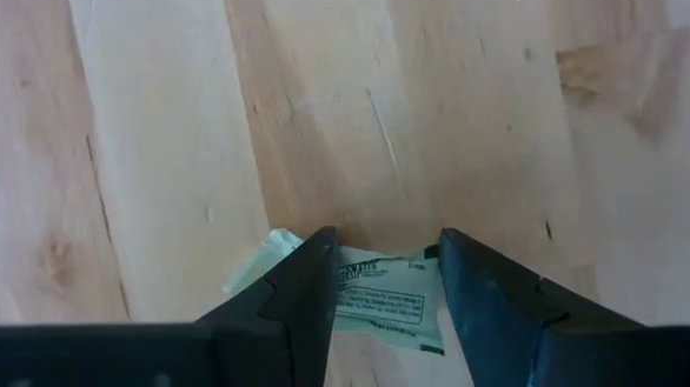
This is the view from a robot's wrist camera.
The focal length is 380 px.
How much left-right adjustment before the fingers are lined up with the sachet near column 382, row 298 (centimetres)?
0.3 centimetres left

Tell me the up/down offset of the sachet near column 382, row 298 relative to the end effector's line of sight in the wrist image. Give it in centimetres.
1.2 centimetres down

